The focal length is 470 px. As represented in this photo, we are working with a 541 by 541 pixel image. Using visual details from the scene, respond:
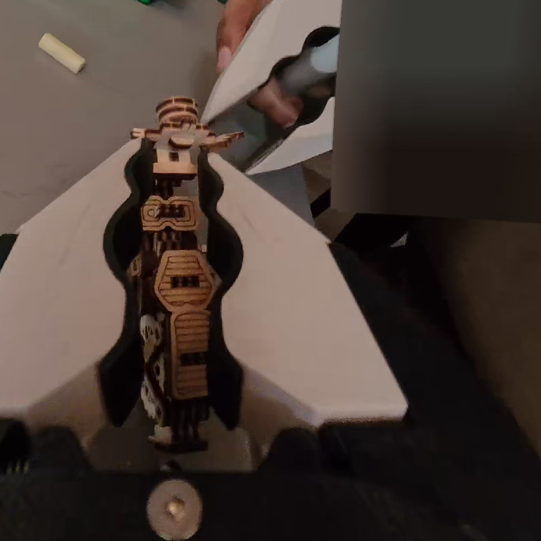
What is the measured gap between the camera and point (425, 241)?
0.30 metres

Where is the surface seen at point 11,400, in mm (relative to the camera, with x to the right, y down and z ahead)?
(-36, 18, 63)

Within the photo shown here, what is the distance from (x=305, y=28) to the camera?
0.19m

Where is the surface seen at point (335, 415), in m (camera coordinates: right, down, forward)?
(0.008, 0.019, 0.070)

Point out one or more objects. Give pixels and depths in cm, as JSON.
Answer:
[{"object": "short pale dowel", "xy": [62, 52], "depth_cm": 22.0}]

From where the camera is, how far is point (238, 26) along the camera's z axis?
220 millimetres

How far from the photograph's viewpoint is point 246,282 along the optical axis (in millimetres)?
87

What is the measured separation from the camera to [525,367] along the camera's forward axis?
0.22 metres

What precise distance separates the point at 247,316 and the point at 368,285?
0.02m

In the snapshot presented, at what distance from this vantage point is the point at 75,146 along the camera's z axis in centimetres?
20.6

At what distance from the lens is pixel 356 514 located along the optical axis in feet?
0.19

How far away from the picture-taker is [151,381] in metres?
0.13
